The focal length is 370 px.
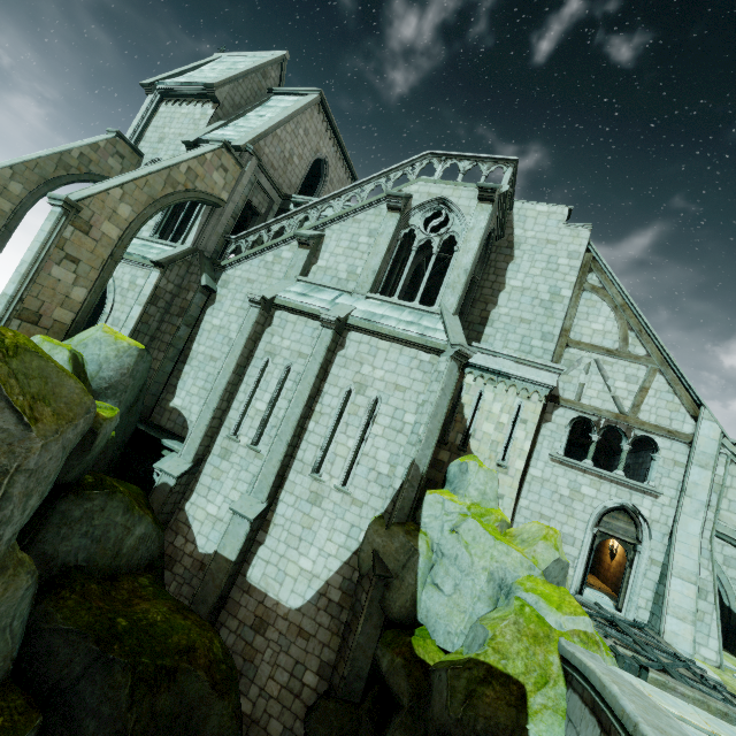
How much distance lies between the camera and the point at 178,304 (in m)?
15.6

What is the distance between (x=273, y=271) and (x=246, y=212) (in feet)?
26.3

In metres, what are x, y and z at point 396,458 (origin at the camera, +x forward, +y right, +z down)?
(10.91, 0.84, 2.68)

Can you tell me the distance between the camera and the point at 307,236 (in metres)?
14.4

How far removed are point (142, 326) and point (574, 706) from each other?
16.8 meters

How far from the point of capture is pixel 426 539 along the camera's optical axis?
9.79 m

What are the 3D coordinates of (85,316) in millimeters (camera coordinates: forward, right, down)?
(12711, -9752, -1768)

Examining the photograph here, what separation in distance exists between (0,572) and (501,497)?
12602mm

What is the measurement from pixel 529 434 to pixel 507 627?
731 cm

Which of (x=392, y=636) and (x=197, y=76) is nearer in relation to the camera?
(x=392, y=636)

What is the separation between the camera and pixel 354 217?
595 inches

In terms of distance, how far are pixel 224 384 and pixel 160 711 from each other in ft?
27.2

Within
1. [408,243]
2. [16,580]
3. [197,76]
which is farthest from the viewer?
[197,76]

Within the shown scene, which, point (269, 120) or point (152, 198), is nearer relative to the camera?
point (152, 198)

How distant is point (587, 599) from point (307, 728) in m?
9.46

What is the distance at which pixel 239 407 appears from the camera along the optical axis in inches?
510

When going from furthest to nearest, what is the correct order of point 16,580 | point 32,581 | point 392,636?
point 392,636, point 32,581, point 16,580

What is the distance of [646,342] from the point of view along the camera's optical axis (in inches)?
535

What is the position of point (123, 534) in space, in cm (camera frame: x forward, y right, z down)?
(974, -647, 440)

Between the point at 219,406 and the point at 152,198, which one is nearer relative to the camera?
the point at 219,406

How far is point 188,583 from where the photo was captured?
11.3 metres

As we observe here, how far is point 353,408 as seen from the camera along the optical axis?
11727mm

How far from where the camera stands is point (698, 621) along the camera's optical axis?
1103 cm
